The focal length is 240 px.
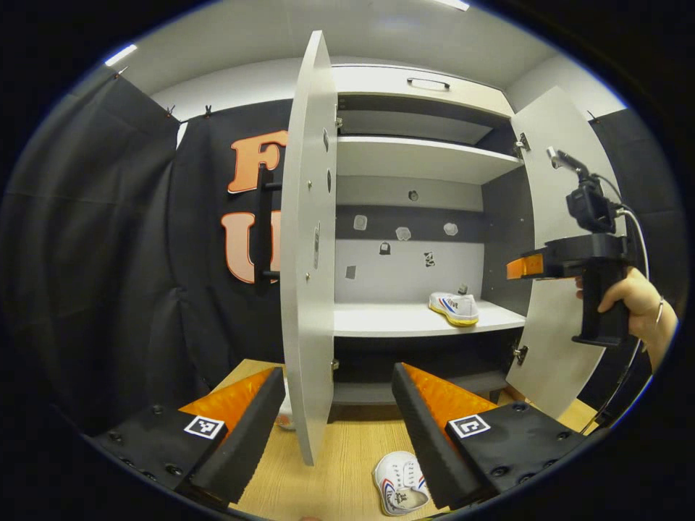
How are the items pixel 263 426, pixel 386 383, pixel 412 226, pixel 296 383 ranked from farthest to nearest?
pixel 412 226
pixel 386 383
pixel 296 383
pixel 263 426

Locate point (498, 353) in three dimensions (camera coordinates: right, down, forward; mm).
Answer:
(447, 308, 523)

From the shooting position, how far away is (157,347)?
2.221 feet

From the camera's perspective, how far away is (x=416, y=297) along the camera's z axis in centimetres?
75.7

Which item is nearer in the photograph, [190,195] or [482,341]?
[482,341]

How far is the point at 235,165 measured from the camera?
0.869 metres

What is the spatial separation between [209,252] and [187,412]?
0.972 m

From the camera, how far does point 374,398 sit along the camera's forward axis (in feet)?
1.434

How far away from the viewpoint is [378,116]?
0.581m

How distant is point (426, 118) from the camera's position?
55.7 centimetres

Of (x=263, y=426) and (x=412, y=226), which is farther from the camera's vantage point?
(x=412, y=226)

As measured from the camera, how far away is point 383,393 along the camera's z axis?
45.7cm

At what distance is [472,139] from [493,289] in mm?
604

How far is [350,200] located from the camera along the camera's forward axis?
2.371 ft

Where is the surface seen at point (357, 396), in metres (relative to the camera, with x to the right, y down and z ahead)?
(0.027, 0.355, 0.448)

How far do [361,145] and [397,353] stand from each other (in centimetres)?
67.6

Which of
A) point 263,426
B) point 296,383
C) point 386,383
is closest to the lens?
point 263,426

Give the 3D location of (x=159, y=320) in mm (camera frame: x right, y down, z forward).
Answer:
(-813, 295, 728)

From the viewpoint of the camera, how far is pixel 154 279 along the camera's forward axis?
739 millimetres

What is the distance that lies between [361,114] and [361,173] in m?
0.221

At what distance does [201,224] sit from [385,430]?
109.8cm

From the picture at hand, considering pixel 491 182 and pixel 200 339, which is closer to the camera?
pixel 491 182

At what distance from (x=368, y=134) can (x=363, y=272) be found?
1.817 feet
